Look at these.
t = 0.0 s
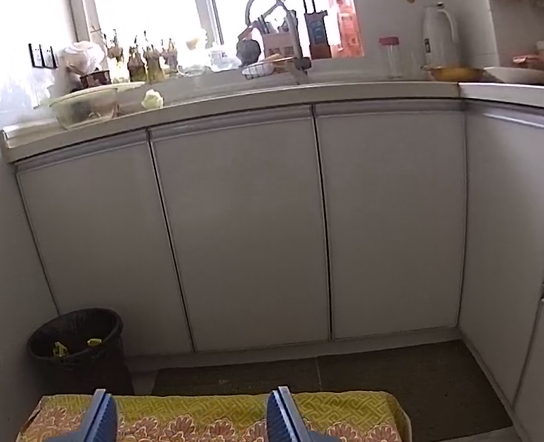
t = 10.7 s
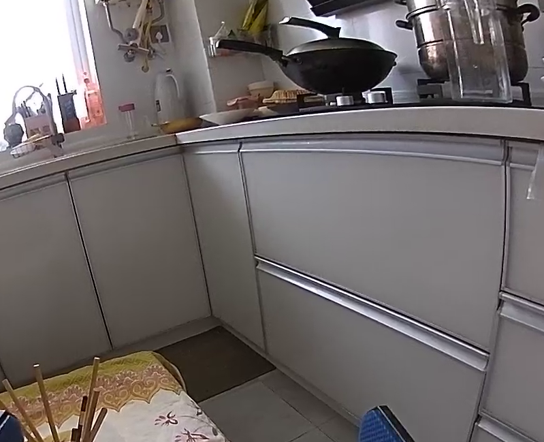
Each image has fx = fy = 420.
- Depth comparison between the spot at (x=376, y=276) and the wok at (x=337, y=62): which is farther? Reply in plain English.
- The wok at (x=337, y=62) sits farther back.
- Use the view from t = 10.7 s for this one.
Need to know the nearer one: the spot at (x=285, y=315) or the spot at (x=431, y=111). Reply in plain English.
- The spot at (x=431, y=111) is the nearer one.
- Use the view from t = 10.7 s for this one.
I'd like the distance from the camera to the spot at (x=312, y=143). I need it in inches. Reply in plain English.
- About 33.6 in.
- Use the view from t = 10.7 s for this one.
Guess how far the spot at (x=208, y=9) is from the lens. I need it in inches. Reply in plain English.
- Somewhere near 64.5 in.
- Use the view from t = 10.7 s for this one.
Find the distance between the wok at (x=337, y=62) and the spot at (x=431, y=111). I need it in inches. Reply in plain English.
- Best guess: 19.2 in.
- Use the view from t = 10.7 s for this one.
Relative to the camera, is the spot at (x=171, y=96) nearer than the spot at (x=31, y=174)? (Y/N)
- N
